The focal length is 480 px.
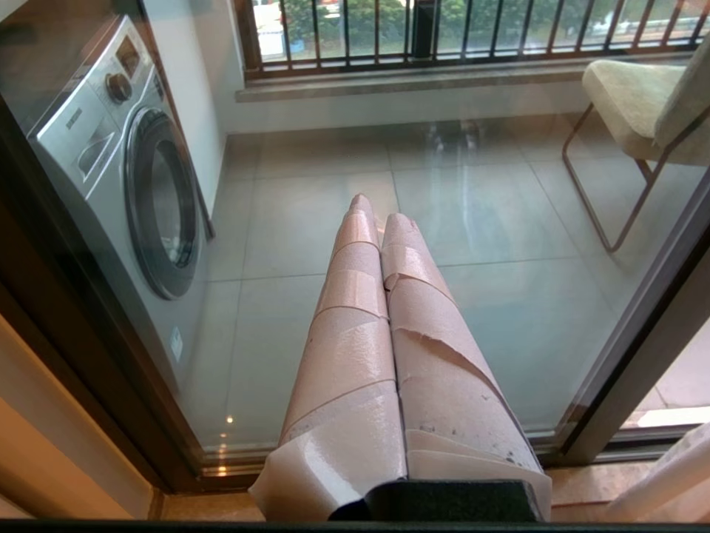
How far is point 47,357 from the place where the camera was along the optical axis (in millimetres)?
528

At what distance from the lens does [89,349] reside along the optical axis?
53.5 cm

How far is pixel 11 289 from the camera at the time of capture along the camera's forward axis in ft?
1.482

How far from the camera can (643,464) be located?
1096mm

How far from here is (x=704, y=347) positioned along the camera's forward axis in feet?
4.441

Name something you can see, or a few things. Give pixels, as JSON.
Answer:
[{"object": "glass", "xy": [492, 311]}]

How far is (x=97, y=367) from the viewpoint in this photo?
1.844 ft
